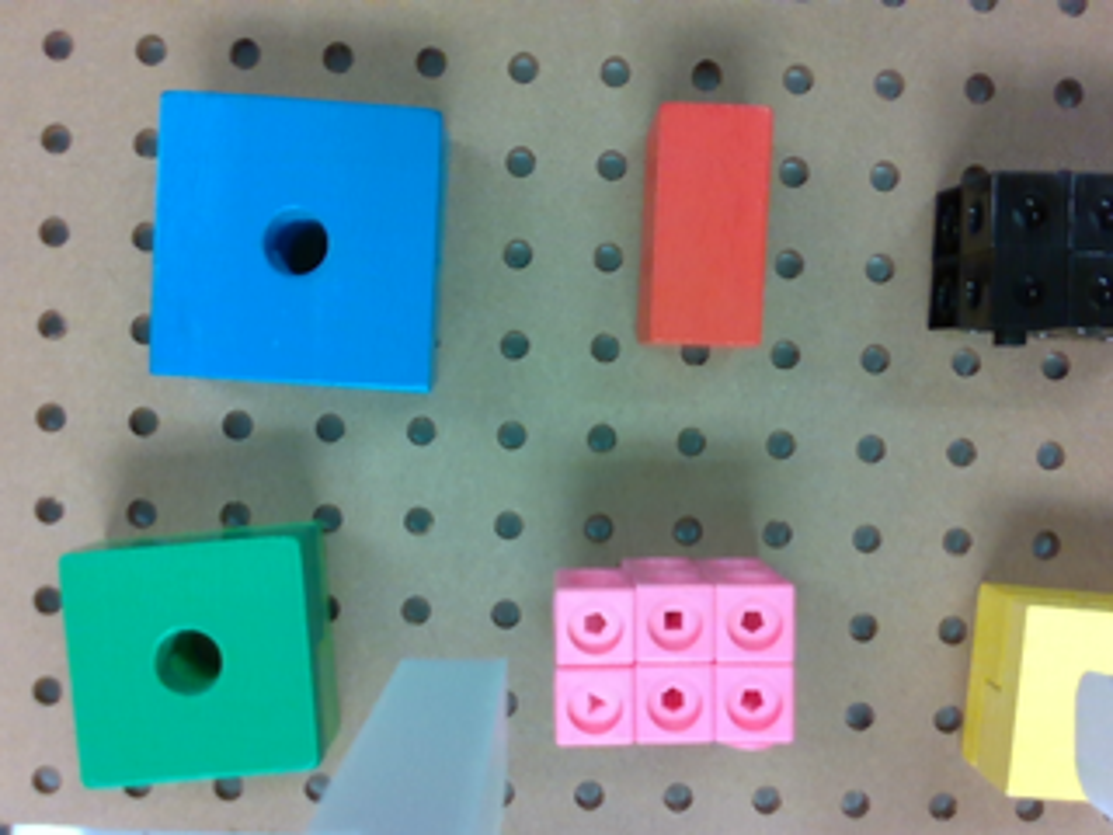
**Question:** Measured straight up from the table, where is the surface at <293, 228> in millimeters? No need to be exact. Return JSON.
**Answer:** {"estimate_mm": 17}

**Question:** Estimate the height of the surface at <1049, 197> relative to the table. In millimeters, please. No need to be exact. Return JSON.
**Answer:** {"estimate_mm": 39}

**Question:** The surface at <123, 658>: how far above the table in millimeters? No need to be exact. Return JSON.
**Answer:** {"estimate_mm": 30}

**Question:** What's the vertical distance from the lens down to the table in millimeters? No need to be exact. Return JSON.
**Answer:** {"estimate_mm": 299}

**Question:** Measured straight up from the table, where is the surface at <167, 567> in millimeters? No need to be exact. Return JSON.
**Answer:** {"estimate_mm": 31}

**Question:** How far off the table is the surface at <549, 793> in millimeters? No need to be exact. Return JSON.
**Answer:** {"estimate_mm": 0}

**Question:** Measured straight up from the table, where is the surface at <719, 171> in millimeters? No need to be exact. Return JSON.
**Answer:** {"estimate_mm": 31}

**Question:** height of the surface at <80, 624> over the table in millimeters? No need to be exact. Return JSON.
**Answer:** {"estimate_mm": 30}

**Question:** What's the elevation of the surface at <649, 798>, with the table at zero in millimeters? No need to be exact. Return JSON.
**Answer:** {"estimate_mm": 0}

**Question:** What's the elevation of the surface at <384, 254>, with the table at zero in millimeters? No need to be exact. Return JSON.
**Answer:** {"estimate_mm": 29}

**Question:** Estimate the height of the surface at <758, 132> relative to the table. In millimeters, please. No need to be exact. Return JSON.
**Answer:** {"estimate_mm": 31}

